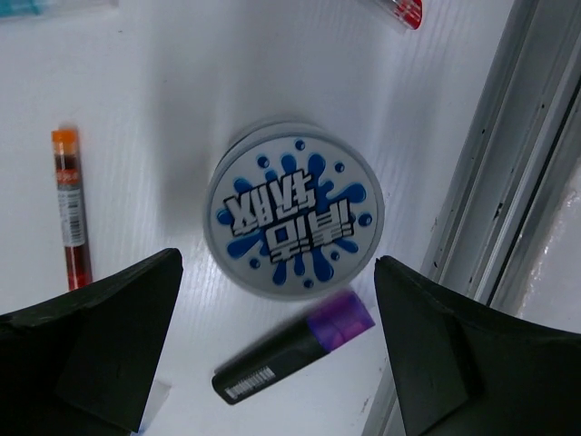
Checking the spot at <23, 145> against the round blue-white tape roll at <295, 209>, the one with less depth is the round blue-white tape roll at <295, 209>.
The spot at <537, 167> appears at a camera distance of 20.3 centimeters.
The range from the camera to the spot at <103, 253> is 19.5 centimeters.
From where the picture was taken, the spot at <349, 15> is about 16.7 centimeters away.
